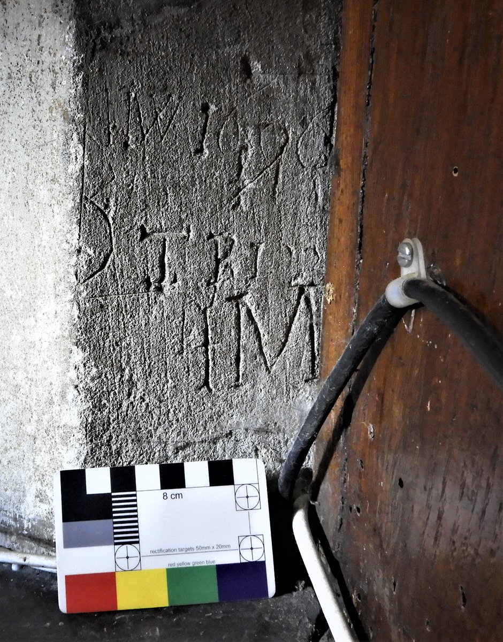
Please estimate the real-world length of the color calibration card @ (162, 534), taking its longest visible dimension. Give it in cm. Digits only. 9.1
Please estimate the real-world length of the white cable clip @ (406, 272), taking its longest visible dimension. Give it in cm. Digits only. 2.5
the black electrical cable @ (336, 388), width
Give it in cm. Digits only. 0.7
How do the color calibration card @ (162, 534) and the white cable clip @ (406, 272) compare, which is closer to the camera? white cable clip
